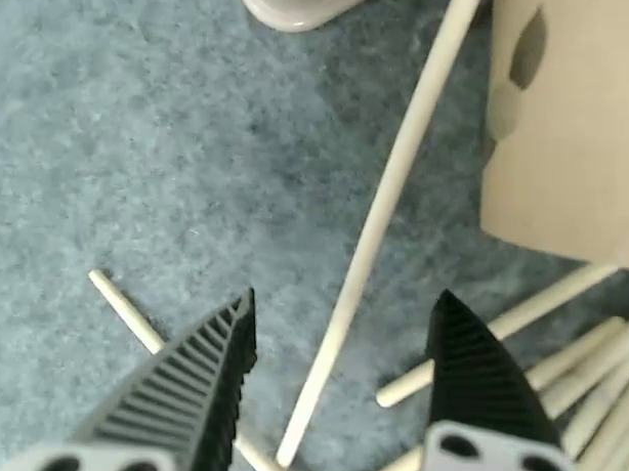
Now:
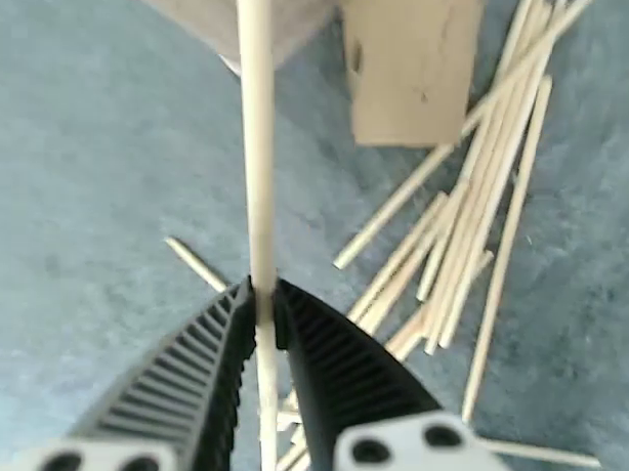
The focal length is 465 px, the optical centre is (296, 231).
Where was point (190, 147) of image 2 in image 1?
[105, 132]
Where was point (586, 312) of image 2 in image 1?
out of view
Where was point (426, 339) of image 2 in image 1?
out of view
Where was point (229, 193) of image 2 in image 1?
[183, 237]
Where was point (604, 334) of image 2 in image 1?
out of view
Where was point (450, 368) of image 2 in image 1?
out of view
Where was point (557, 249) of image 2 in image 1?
out of view
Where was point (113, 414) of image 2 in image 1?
on the gripper
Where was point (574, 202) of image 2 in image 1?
out of view
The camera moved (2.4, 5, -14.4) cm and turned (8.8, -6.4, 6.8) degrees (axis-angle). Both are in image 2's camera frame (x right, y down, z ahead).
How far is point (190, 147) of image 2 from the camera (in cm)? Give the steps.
In image 1: (105, 132)
Lens distortion: small
Corrected for the turn = (105, 132) rotated by (-8.8, 6.4, -6.8) degrees = (160, 226)
Shift in y = 226 - 147 = 79 px
Pixels from centre = 226 - 231 = -5 px
Depth = (focal length * move down - pixels from centre * move ahead) / shift = (465 * 5 - (-5) * (-14.4)) / 79 = (2325 - 72) / 79 = 2253 / 79 = 28.5 cm
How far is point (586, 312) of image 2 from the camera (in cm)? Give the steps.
In image 1: out of view, so can't triangulate
Depth by eye ≈ 25.3 cm
